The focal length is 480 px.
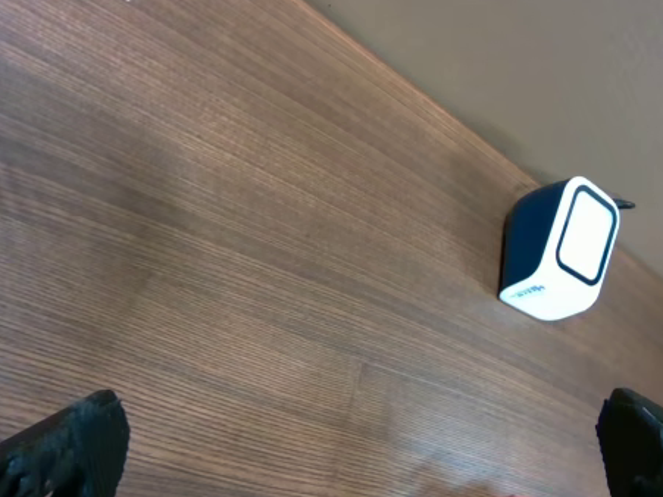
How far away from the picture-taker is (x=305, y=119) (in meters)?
0.393

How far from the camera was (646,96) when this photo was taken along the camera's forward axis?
0.423m

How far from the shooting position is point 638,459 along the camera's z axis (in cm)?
7.9

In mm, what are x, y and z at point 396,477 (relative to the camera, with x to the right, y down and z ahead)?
(48, 169, 350)

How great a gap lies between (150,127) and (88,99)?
0.125 ft

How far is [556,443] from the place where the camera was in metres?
0.450

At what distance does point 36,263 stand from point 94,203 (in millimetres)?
47

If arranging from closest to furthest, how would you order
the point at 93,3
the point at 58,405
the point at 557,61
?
the point at 58,405 → the point at 93,3 → the point at 557,61

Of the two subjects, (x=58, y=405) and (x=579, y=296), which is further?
(x=579, y=296)

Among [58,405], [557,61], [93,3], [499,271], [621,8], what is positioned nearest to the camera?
[58,405]

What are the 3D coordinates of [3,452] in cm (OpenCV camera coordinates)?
(-4.7, 2.9, 7.2)

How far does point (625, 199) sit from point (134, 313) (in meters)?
0.542

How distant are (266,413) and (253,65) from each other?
0.261 metres

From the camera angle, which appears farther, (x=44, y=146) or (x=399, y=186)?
(x=399, y=186)

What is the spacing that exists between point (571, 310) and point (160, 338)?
0.374m

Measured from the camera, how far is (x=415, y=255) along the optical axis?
1.370ft

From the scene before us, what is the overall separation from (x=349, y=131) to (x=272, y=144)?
3.09 inches

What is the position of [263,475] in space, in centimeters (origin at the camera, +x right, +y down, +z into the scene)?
(-4.2, 14.2, 30.2)

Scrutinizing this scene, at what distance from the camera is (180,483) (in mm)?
277

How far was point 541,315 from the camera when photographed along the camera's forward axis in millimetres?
473

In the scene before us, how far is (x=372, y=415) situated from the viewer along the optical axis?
353 mm

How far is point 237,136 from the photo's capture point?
35.6 centimetres

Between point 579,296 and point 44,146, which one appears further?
point 579,296
